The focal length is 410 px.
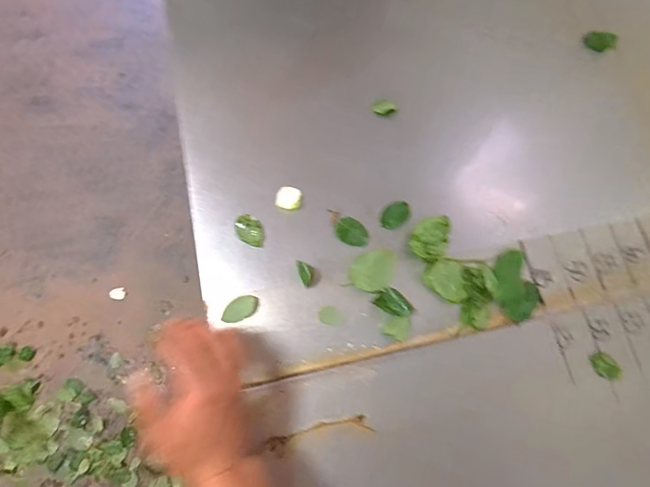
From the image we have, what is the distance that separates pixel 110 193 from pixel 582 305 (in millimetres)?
1304

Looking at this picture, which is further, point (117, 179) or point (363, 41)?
point (117, 179)

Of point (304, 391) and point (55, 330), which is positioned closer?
point (304, 391)

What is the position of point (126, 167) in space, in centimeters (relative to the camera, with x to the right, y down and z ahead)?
(-65.5, -24.9, 133.6)

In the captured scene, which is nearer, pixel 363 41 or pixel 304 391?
pixel 304 391

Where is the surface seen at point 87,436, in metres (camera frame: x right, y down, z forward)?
(-0.651, 0.531, 1.113)

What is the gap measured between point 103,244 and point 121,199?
0.506 feet

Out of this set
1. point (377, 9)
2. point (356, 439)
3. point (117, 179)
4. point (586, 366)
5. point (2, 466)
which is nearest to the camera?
point (356, 439)

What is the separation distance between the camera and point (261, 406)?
49.4 centimetres

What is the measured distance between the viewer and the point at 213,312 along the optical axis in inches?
20.48

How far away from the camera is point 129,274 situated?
4.123ft

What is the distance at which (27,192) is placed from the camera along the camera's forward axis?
4.184ft

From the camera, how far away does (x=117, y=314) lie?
122.5 cm

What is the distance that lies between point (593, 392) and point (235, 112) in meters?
0.618

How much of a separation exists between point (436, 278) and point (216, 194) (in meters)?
0.327

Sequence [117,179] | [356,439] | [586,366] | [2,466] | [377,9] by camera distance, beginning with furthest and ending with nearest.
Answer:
[117,179]
[2,466]
[377,9]
[586,366]
[356,439]

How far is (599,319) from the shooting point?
0.562 m

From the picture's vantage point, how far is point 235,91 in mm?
583

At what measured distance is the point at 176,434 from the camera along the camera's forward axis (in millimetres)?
364

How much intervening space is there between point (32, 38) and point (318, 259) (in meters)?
1.449

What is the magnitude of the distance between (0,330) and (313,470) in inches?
43.82

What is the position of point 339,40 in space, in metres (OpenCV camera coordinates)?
(0.023, -0.323, 0.644)

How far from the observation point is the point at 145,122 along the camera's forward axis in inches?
53.25
